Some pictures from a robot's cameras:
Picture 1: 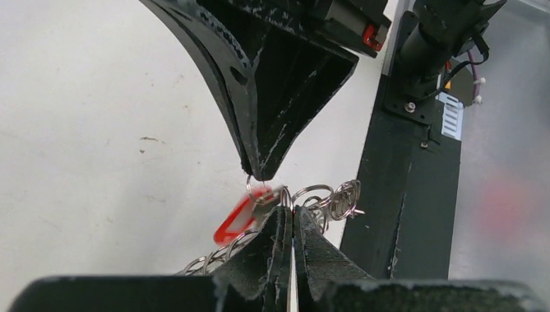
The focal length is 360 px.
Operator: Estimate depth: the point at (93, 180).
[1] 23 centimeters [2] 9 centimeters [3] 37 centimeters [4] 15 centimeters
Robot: [3] 37 centimeters
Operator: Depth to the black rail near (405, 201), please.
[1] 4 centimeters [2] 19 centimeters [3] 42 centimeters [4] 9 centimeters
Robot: [3] 42 centimeters
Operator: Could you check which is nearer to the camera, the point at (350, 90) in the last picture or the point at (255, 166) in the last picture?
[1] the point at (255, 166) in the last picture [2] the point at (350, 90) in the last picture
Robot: [1] the point at (255, 166) in the last picture
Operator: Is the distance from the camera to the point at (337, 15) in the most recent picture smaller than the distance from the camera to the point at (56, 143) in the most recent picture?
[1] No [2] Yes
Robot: [2] Yes
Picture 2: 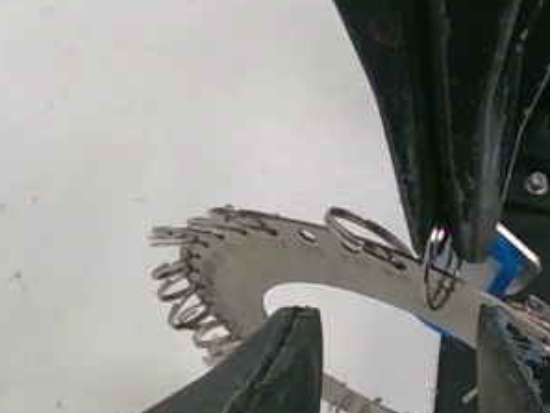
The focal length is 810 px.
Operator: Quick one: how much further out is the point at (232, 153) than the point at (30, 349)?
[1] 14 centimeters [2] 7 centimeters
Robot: [2] 7 centimeters
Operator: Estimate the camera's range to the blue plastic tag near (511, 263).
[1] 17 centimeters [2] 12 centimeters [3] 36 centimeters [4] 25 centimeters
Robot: [1] 17 centimeters
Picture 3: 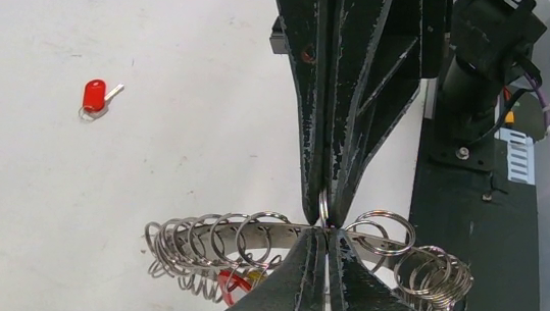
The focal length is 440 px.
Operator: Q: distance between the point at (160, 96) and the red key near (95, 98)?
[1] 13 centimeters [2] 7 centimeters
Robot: [2] 7 centimeters
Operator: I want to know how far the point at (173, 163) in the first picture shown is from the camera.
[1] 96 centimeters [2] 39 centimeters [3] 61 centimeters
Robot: [2] 39 centimeters
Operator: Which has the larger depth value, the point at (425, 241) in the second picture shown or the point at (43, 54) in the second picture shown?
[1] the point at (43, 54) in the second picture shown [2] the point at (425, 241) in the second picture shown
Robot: [1] the point at (43, 54) in the second picture shown
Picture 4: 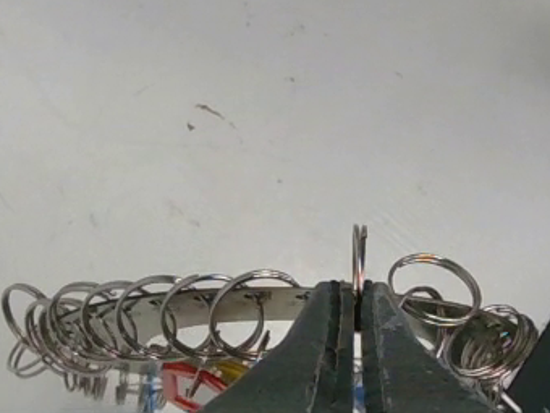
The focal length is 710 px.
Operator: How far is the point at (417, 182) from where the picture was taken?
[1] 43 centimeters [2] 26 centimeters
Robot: [1] 43 centimeters
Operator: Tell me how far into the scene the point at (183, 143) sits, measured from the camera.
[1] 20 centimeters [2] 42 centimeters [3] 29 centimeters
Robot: [2] 42 centimeters
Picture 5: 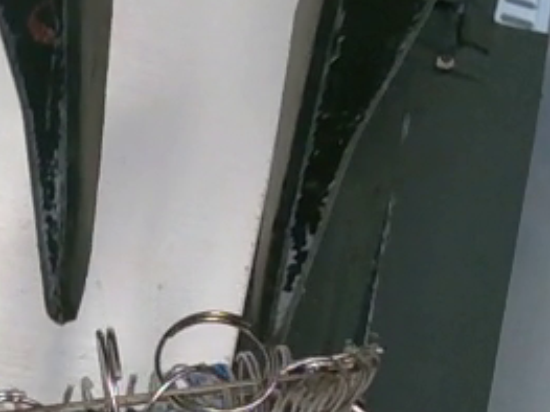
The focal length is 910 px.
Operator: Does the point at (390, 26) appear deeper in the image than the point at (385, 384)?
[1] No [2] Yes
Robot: [1] No
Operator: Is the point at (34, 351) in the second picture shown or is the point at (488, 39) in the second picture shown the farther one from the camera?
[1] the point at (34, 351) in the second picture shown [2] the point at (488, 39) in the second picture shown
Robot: [1] the point at (34, 351) in the second picture shown
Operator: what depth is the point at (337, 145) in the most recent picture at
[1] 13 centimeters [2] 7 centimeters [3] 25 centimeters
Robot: [1] 13 centimeters
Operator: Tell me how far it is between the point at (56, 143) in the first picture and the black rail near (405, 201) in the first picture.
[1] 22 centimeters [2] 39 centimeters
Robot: [2] 39 centimeters
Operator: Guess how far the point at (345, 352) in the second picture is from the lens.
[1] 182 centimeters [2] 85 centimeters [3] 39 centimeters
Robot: [3] 39 centimeters
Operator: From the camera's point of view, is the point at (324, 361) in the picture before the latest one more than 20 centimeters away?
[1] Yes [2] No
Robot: [2] No
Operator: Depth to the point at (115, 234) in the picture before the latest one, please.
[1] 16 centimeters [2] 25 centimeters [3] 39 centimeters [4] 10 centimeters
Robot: [3] 39 centimeters
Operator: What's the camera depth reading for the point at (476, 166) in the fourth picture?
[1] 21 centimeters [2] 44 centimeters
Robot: [2] 44 centimeters
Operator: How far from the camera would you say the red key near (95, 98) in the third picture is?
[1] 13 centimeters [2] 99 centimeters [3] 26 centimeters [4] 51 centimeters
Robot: [4] 51 centimeters
